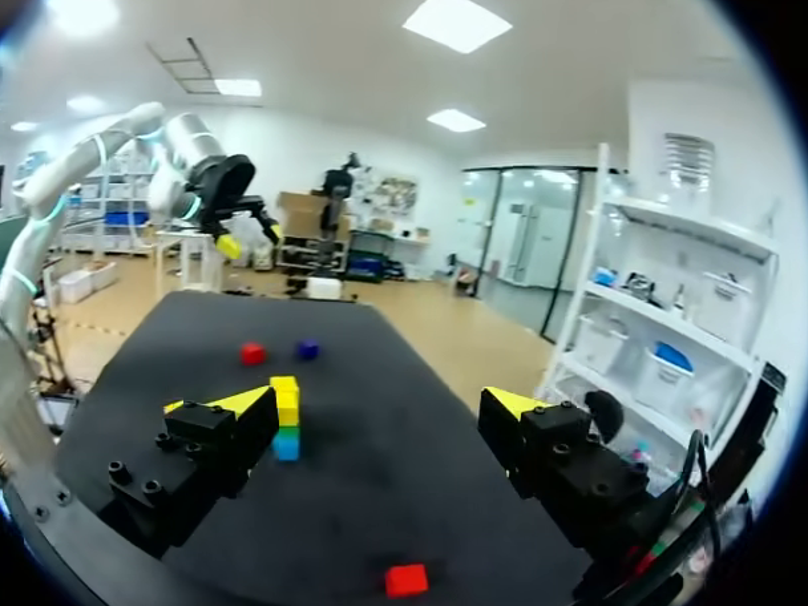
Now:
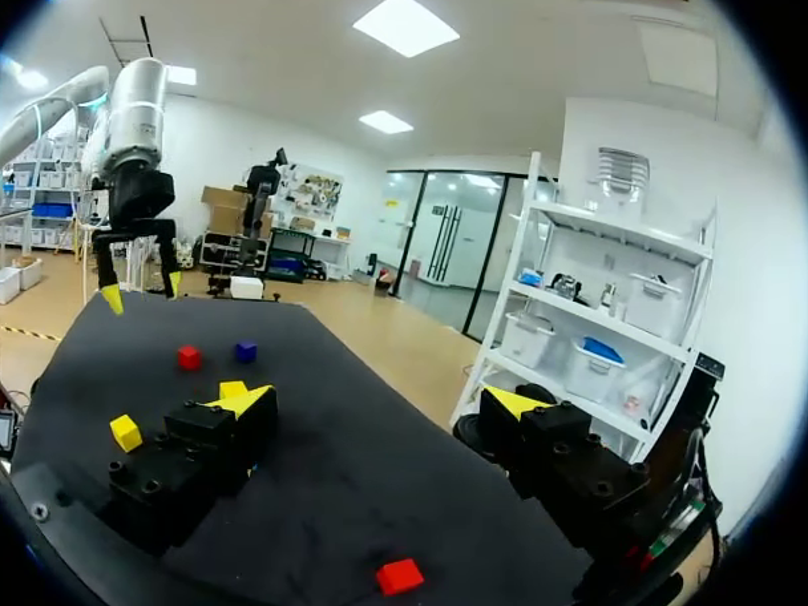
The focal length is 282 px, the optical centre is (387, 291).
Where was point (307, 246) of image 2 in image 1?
[387, 247]
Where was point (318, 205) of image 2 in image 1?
[395, 206]
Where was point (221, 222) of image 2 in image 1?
[298, 225]
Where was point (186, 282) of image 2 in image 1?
[264, 283]
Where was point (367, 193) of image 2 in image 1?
[444, 193]
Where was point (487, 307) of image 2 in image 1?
[563, 308]
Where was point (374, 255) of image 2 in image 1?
[453, 256]
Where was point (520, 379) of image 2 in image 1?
[590, 385]
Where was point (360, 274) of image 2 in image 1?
[440, 275]
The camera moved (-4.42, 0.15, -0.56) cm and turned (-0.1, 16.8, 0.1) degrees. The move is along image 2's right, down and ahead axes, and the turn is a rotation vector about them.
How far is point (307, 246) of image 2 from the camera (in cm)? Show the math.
Match in image 1: (387, 247)
Lens distortion: small
Without the rotation = (387, 247) rotated by (0.1, -16.8, -0.1) degrees = (302, 245)
Shift in x = 302 − 307 = -5 px, too small to triangulate
Depth ≈ 439.1 cm
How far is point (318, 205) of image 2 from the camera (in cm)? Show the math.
Match in image 1: (395, 206)
Lens distortion: small
Without the rotation = (395, 206) rotated by (0.1, -16.8, -0.1) degrees = (310, 202)
Shift in x = 310 − 318 = -8 px, too small to triangulate
Depth ≈ 439.2 cm
